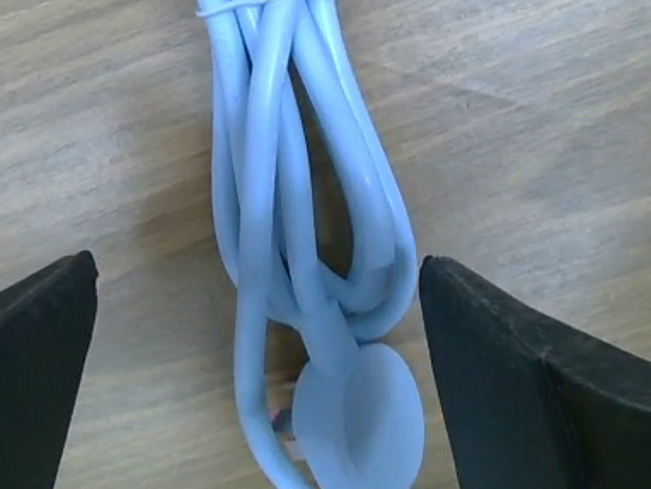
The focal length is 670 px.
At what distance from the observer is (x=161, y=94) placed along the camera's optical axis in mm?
165

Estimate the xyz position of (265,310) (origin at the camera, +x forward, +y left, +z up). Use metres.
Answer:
(0.150, 0.014, -0.015)

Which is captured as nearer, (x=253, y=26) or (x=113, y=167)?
(x=253, y=26)

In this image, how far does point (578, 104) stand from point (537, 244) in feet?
0.124

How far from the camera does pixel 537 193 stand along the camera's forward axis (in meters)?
0.178

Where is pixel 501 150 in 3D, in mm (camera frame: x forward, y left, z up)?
(175, -46, 25)

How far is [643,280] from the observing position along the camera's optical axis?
7.35 inches

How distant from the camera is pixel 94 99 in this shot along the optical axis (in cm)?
16.4

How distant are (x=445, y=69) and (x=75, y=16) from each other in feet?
0.308

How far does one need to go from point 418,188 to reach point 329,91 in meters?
0.045

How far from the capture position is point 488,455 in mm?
106

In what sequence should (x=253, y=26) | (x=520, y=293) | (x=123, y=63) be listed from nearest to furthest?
(x=253, y=26), (x=123, y=63), (x=520, y=293)

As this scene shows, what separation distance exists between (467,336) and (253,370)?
0.057 m

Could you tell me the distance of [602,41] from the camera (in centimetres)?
16.9

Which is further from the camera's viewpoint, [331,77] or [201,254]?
[201,254]

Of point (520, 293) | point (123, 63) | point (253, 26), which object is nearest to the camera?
point (253, 26)

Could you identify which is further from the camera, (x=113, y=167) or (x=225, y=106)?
(x=113, y=167)

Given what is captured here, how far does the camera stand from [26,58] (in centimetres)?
16.0

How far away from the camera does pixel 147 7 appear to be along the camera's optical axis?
0.159 m

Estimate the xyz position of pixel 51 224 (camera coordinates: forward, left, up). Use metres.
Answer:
(0.172, 0.072, 0.005)

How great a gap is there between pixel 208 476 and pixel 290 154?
103 mm

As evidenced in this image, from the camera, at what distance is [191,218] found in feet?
0.572

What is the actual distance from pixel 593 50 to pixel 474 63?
3.1 cm
